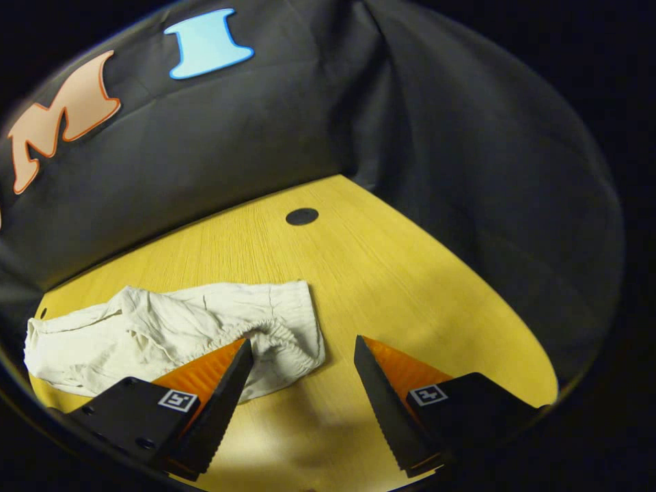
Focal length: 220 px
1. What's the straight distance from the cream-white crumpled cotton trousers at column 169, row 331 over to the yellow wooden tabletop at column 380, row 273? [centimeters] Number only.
23.5
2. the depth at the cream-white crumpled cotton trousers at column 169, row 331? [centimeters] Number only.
15.5
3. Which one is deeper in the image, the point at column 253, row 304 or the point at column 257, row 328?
point at column 253, row 304
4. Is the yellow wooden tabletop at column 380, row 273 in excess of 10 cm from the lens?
Yes
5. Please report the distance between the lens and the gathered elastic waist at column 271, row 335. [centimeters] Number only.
15.1
